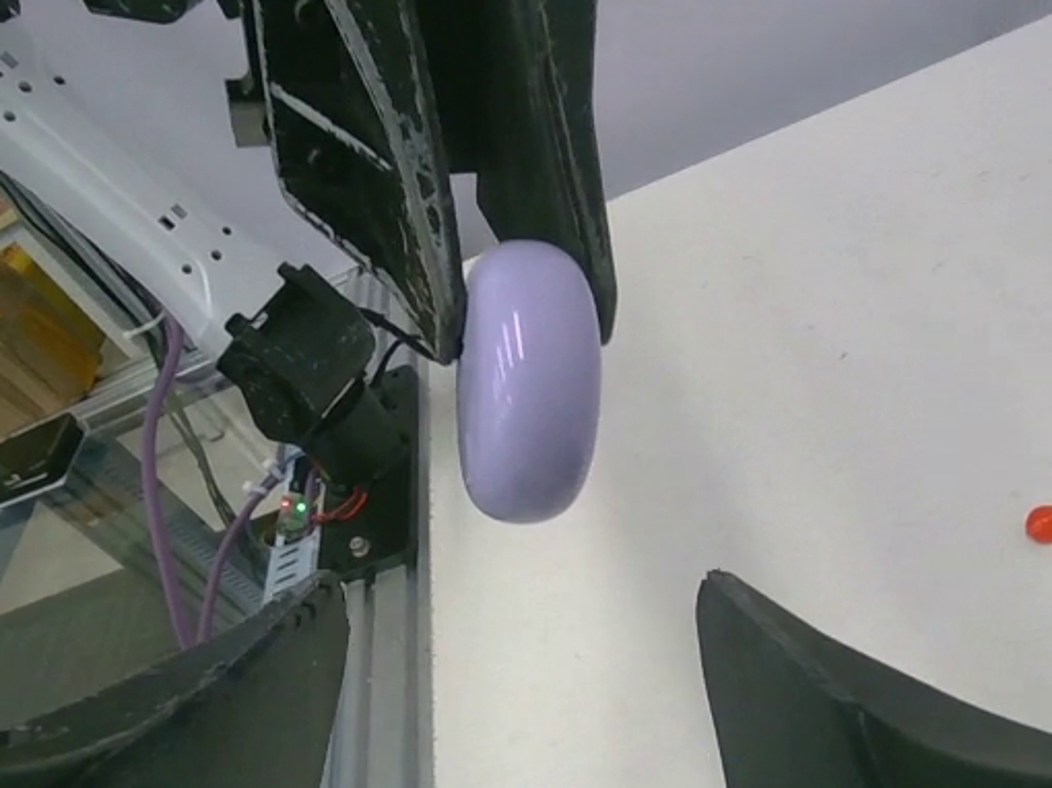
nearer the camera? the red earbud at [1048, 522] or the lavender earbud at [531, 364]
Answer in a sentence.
Out of the red earbud at [1048, 522] and the lavender earbud at [531, 364], closest to the camera is the lavender earbud.

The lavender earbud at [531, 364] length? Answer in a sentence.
The length of the lavender earbud at [531, 364] is about 4.6 cm.

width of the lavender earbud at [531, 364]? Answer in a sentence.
The lavender earbud at [531, 364] measures 2.3 cm across.

